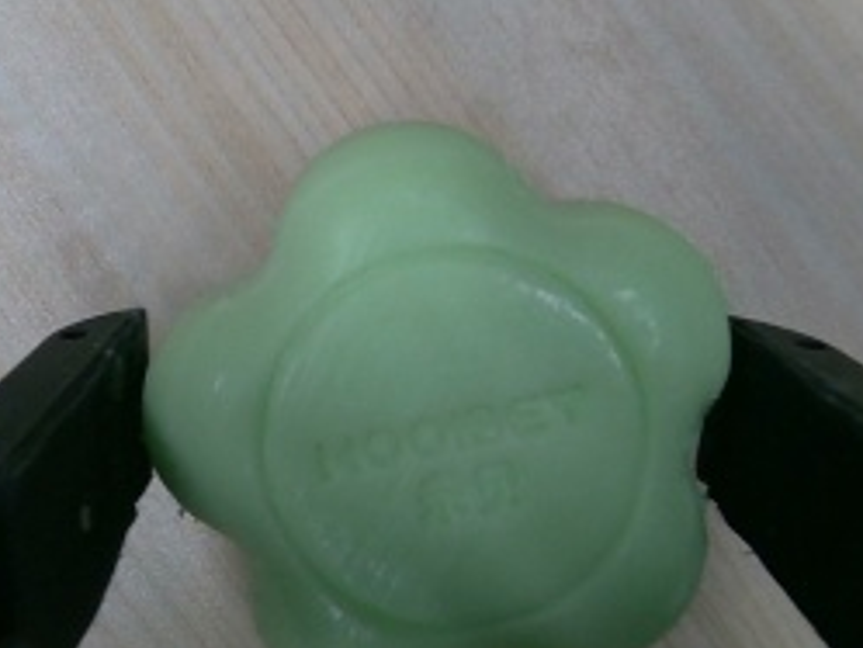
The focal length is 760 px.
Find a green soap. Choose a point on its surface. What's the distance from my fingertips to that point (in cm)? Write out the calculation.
Where the fingertips would meet: at (411, 341), depth ≈ 11.2 cm
Green soap: at (428, 400), depth ≈ 7.3 cm
Forward = object depth - fingertip depth = 7.3 - 11.2 = -3.9 cm
Right of the fingertips ≈ -0.2 cm
Down from the fingertips ≈ 0.3 cm
Total distance = sqrt(forward^2 + right^2 + down^2) = sqrt((-3.9)^2 + (-0.2)^2 + 0.3^2) = 3.9 cm
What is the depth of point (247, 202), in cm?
10.8
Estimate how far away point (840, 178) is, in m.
0.108
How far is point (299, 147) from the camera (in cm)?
10.7
